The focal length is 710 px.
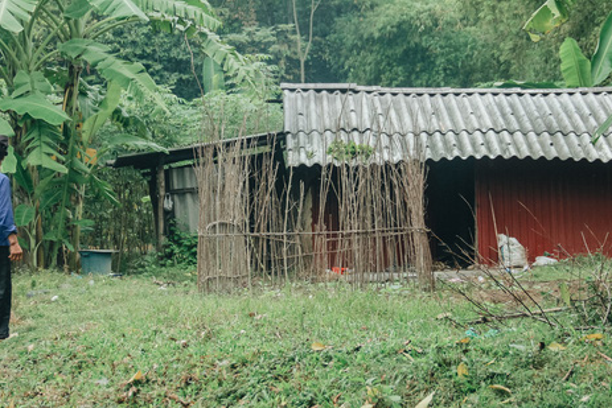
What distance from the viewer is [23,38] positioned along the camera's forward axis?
8149mm

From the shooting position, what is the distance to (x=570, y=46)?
4.42 m

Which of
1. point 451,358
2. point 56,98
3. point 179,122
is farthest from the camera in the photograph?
point 179,122

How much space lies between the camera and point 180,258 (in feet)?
37.1

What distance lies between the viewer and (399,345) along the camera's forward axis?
4227 millimetres

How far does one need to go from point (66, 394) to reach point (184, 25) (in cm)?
587

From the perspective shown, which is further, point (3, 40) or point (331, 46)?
point (331, 46)

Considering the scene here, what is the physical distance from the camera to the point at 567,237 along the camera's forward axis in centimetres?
1049

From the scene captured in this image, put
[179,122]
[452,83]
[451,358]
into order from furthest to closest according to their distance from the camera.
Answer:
1. [452,83]
2. [179,122]
3. [451,358]

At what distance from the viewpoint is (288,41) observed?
81.5 feet

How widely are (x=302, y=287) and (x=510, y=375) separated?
3.37 meters

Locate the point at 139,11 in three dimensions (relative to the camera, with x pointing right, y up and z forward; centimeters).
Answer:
(-158, 183, 667)

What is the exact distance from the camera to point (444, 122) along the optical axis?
1058 centimetres

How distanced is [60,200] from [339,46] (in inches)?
731

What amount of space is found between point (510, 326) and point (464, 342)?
22.8 inches

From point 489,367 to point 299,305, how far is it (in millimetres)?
2179

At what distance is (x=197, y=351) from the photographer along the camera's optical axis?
15.0ft

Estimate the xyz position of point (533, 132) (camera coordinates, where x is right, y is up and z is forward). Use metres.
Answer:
(3.39, 1.06, 10.39)

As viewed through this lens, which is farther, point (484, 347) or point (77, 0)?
point (77, 0)

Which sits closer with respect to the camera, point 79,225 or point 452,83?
point 79,225

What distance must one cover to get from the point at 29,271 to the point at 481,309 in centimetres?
568

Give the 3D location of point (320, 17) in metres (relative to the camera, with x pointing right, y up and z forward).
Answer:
(0.54, 6.93, 25.98)

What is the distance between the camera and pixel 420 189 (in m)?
6.78
